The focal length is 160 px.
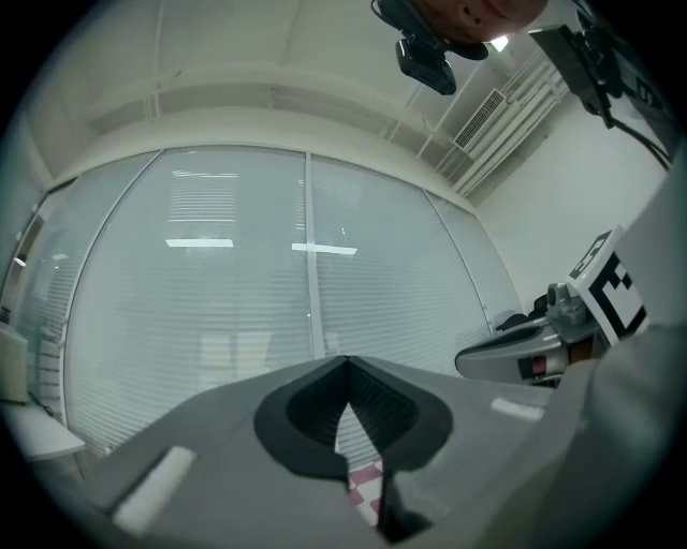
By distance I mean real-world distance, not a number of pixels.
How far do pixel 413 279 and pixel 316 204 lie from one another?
0.581 meters

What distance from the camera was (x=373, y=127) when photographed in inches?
62.85

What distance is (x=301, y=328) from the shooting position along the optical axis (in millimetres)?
461

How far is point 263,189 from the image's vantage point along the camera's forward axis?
653 millimetres

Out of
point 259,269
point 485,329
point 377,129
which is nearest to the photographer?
point 259,269

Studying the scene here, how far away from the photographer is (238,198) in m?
0.581

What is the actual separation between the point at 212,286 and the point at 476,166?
2.676 meters

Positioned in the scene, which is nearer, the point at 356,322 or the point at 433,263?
the point at 356,322

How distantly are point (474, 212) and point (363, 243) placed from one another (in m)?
2.065

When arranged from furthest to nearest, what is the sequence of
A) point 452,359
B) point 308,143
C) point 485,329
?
point 308,143, point 485,329, point 452,359

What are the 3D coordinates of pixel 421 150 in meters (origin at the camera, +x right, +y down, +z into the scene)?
(0.910, -1.488, 1.549)

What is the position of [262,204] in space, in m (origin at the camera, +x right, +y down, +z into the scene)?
(-0.351, -0.301, 0.614)

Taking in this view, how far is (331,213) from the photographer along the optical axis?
2.388ft

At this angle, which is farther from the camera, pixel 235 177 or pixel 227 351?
pixel 235 177

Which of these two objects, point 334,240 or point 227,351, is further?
point 334,240

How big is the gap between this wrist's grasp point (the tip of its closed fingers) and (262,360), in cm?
40.0

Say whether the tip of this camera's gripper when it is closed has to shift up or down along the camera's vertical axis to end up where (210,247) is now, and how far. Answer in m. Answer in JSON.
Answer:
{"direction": "up", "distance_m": 0.148}

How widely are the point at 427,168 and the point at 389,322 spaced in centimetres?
216.1

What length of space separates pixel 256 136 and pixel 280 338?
50.89 inches

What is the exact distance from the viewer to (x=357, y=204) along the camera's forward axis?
83.1cm

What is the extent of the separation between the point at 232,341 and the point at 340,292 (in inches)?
14.65

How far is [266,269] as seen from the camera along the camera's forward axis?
502 millimetres

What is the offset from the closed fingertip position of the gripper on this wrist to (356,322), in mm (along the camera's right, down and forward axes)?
(32, 109, 427)

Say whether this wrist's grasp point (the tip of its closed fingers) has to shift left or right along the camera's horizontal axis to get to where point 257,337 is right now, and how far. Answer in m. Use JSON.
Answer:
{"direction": "left", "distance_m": 0.253}

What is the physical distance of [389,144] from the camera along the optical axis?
5.480 feet

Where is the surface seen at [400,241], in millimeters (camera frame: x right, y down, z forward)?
(292, -173, 812)

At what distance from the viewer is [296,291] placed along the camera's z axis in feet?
1.671
